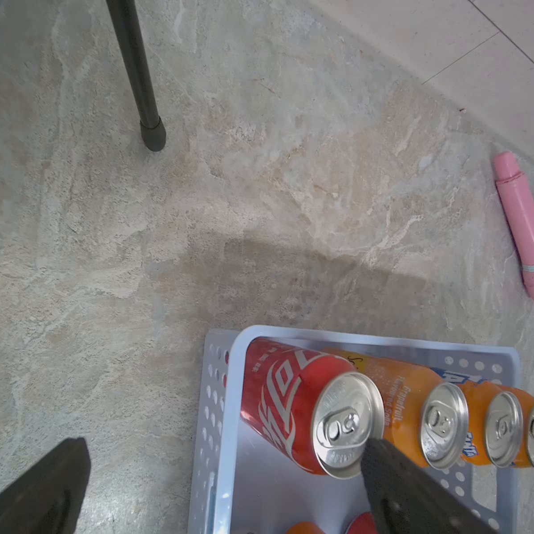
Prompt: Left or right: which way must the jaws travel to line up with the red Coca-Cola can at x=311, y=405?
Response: Right.

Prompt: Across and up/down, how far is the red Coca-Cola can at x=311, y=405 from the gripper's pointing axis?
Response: Right by 1.7in; down by 1.4in.

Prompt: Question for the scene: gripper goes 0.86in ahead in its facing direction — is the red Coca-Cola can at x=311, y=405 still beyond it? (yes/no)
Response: Yes.

